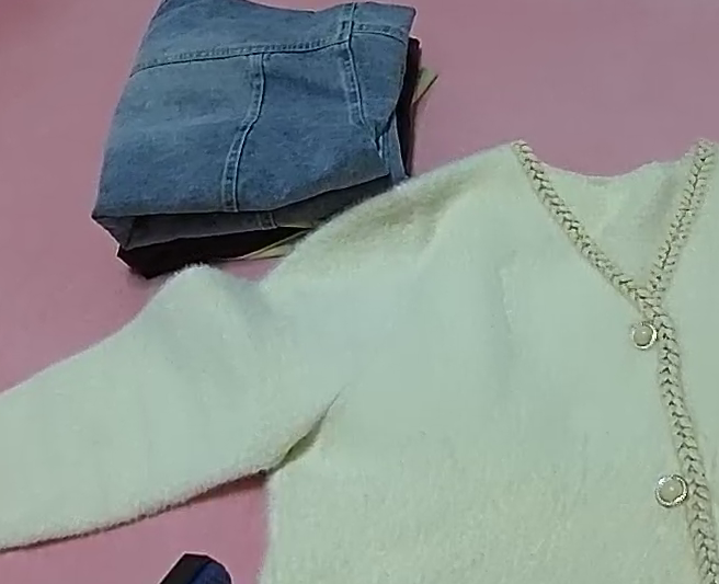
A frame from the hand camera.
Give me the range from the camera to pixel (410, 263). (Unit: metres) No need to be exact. 0.55 m
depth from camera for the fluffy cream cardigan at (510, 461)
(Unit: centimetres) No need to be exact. 44 cm
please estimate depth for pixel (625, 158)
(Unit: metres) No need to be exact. 0.58 m
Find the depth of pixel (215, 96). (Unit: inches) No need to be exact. 24 in
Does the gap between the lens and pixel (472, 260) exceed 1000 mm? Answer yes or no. no
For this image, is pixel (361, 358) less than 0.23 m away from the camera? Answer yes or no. no
